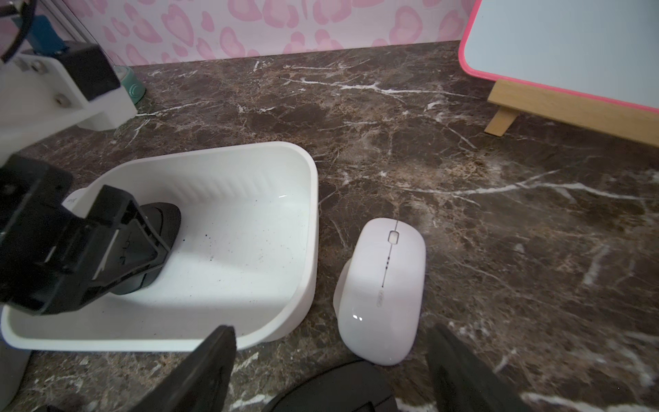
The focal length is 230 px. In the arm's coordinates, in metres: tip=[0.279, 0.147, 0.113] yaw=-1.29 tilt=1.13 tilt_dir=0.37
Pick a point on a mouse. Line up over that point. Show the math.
Mouse: pixel (378, 292)
Where the gripper would land: (348, 361)
Offset right in the image ~ 0.025 m
Offset up in the image ~ 0.039 m
Image right, in the arm's axes = (cos(yaw), sin(yaw)) = (cos(-1.29), sin(-1.29)) = (0.277, -0.961)
Image up, in the arm's axes = (-sin(yaw), cos(yaw)) = (0.961, 0.277)
Move = offset right * image right + offset up * image up = 0.025 * (0.277, -0.961) + 0.039 * (0.961, 0.277) = (0.044, -0.013) m
Goal = tip + move = (0.279, 0.147) + (0.044, -0.013) = (0.323, 0.134) m
Distance to move = sqrt(0.044**2 + (-0.013)**2) = 0.046 m
Lined up to begin with (within 0.02 m)? 0.046 >= 0.02, so no
